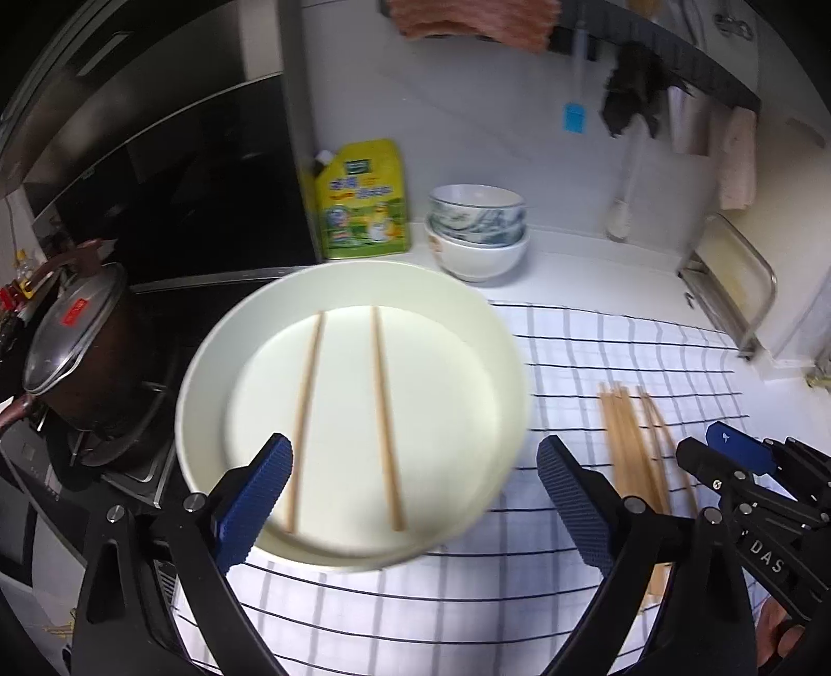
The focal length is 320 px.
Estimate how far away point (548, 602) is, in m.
0.18
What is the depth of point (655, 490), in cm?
22.4
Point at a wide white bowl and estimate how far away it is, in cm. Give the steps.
Pixel: (471, 263)
Edge pixels: (431, 251), (522, 257)
Size in the image = √((522 - 431)² + (257 - 251)²) = 91 px
Actual size ≈ 11.5 cm
Depth = focal length × actual size / size in the image = 320 × 11.5 / 91 = 40.4 cm
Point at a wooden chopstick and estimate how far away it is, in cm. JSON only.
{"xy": [382, 395], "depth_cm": 28.5}
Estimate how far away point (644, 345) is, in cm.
33.4
